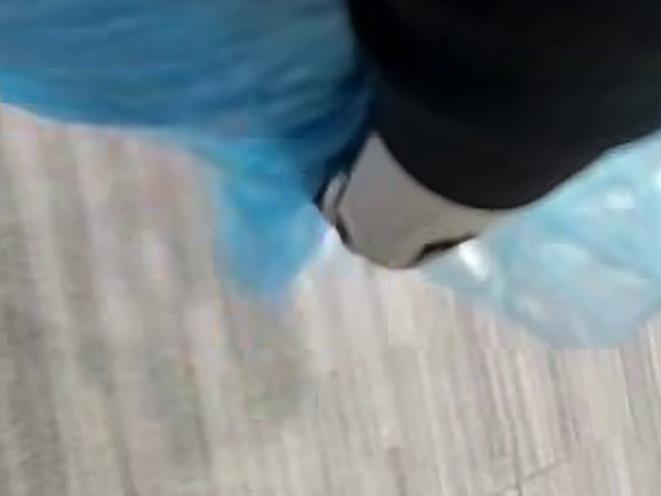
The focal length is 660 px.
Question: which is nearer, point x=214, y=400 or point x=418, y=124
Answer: Point x=418, y=124

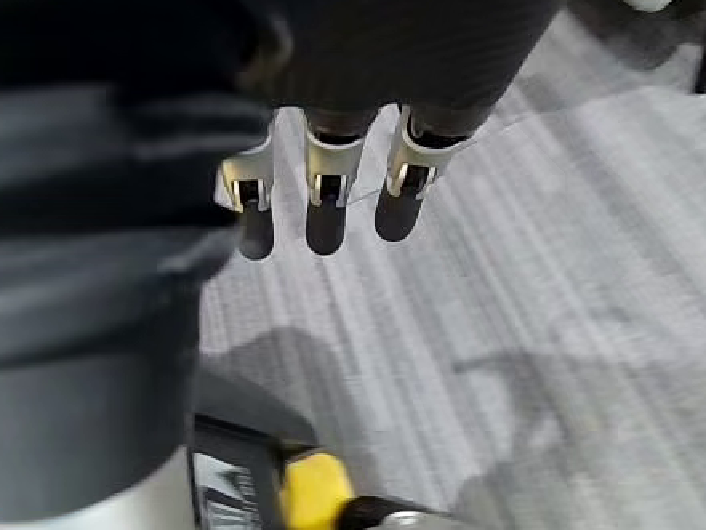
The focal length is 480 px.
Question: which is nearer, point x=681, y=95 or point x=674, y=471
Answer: Point x=674, y=471

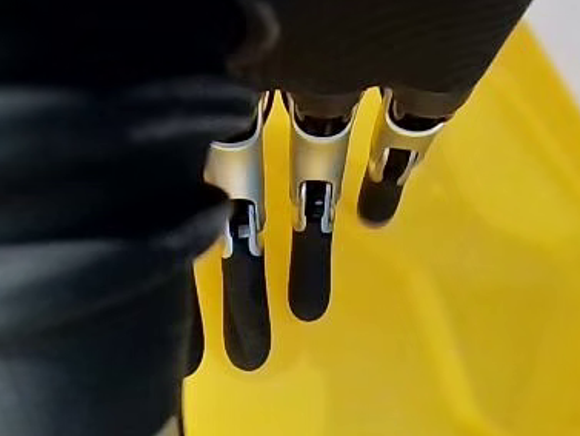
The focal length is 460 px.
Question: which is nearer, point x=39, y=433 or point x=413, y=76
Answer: Point x=39, y=433

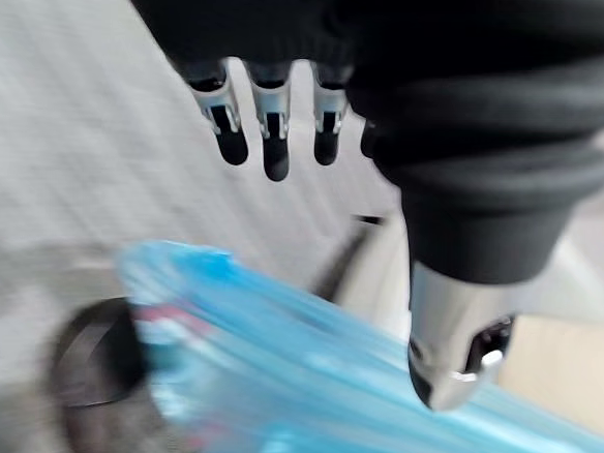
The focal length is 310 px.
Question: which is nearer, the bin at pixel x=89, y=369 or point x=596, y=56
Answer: Point x=596, y=56

